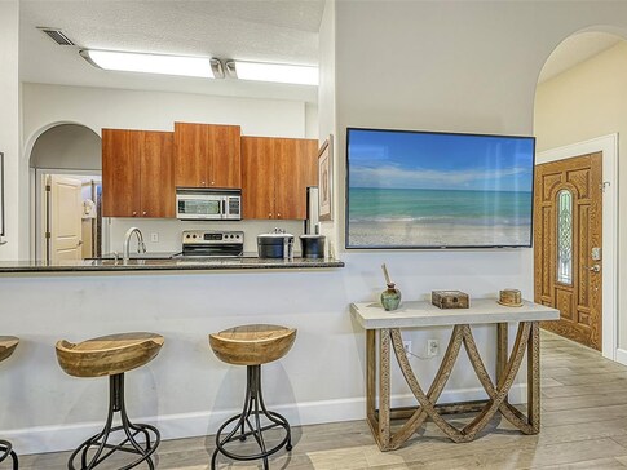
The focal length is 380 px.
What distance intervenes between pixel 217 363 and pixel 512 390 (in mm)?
2049

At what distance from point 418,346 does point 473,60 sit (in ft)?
6.63

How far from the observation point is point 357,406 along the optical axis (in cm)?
248

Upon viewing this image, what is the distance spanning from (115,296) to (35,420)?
812mm

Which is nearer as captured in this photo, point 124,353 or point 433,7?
point 124,353

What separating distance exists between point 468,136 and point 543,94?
271 centimetres

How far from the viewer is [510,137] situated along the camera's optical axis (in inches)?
98.2

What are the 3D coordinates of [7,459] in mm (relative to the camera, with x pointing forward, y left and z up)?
(2158, 1681, -1235)

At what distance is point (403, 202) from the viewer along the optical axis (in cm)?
243

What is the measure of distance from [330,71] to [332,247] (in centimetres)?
122

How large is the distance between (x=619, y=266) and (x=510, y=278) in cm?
159

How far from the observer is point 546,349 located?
3.73 m

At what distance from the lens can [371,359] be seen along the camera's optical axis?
2.39 m

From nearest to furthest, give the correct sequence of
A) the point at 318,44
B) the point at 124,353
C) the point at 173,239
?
the point at 124,353 < the point at 318,44 < the point at 173,239

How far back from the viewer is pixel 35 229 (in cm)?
506

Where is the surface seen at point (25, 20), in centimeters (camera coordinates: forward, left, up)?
(311, 229, 171)

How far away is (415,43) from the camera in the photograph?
99.6 inches

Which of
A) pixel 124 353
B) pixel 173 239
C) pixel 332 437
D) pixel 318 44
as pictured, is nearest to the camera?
pixel 124 353

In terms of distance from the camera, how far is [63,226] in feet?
18.4

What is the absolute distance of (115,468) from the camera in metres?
2.07

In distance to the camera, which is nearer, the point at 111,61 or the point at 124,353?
the point at 124,353

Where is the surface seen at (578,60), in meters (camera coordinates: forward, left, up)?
(3.72, -2.70, 1.78)

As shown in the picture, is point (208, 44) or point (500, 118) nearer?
point (500, 118)
